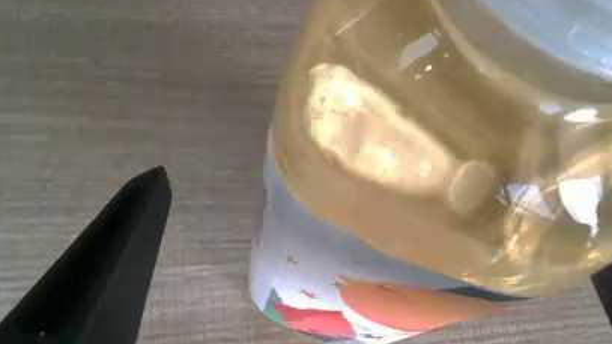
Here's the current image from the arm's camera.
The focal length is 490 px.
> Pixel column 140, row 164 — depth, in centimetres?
It's 21.7 centimetres away.
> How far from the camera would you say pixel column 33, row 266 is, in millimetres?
Estimated at 194 millimetres.
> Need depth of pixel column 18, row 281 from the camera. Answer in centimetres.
Approximately 19.1 centimetres.
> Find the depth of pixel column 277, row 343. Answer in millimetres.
That's 198 millimetres.
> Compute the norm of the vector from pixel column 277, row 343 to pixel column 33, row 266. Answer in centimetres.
About 10.1 centimetres.
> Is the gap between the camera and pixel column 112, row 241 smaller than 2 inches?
no
